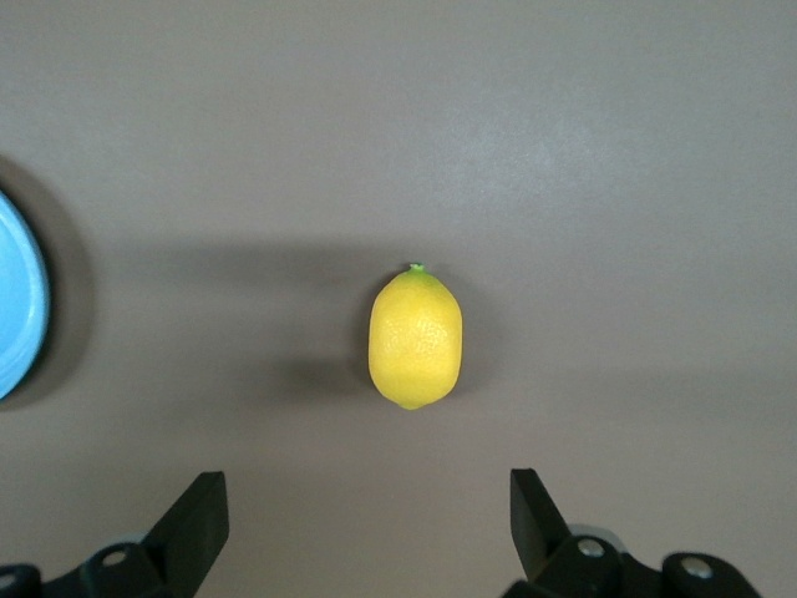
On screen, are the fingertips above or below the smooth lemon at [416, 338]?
In the image, the fingertips are below the smooth lemon at [416, 338].
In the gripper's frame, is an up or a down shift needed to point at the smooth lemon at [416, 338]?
The gripper should go up.
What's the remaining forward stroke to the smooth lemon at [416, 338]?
Close to 12.8 cm.
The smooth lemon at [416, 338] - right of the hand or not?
yes
